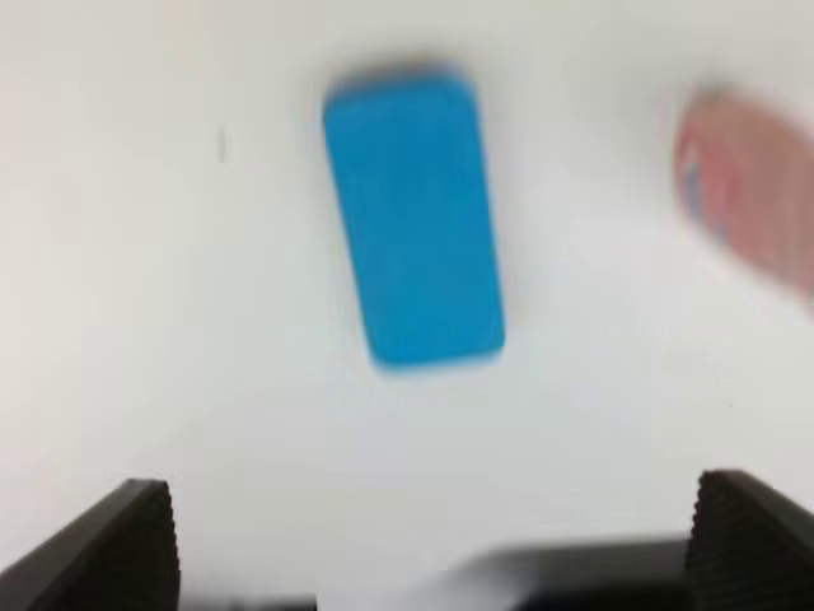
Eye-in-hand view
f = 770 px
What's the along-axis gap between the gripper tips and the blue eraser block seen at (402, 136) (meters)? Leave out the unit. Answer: 0.155
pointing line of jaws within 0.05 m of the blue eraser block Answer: Yes
